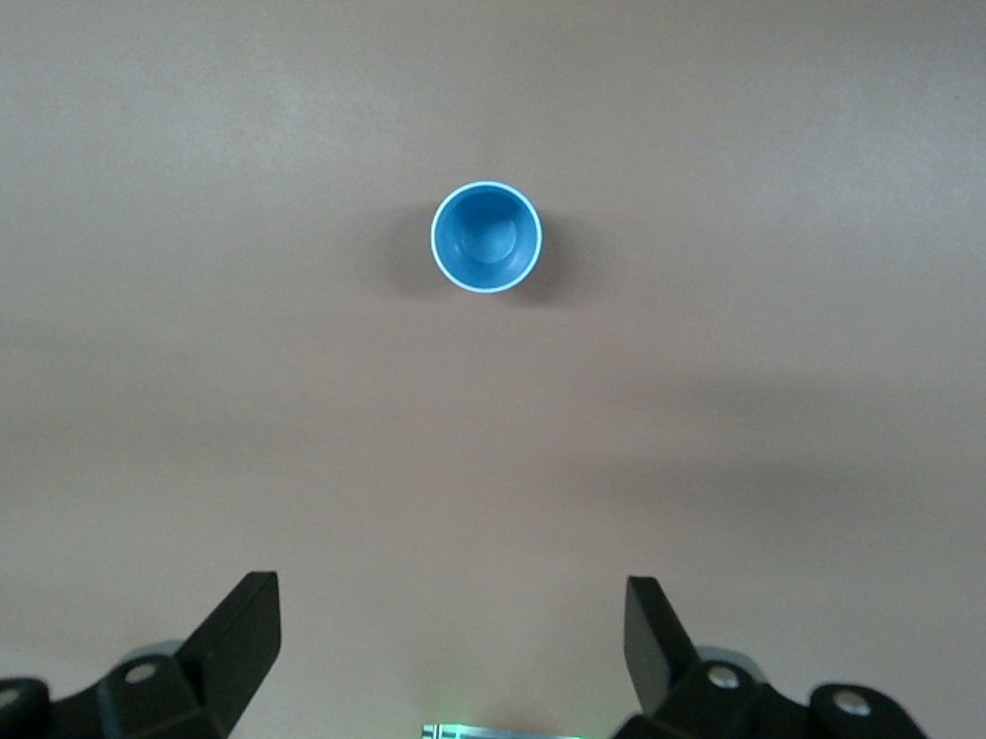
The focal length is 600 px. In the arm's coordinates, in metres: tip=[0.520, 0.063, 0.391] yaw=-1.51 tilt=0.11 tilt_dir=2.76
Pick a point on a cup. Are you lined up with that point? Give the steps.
Cup: pixel (486, 236)
Going straight down, the gripper lands at: (500, 344)
Gap right in the picture ≈ -0.012 m
Gap up in the picture ≈ 0.098 m
Picture right, in the arm's axes = (cos(yaw), sin(yaw)) = (cos(-1.51), sin(-1.51)) = (0.061, -0.998)
Picture up, in the arm's axes = (-sin(yaw), cos(yaw)) = (0.998, 0.061)
Move = gap right · picture right + gap up · picture up = -0.012 · (0.061, -0.998) + 0.098 · (0.998, 0.061) = (0.097, 0.018) m
Goal = tip + move = (0.520, 0.063) + (0.097, 0.018) = (0.617, 0.081) m
Distance to move = √(0.097² + 0.018²) = 0.099 m
Lined up (within 0.02 m)? 0.099 ≥ 0.02, so no
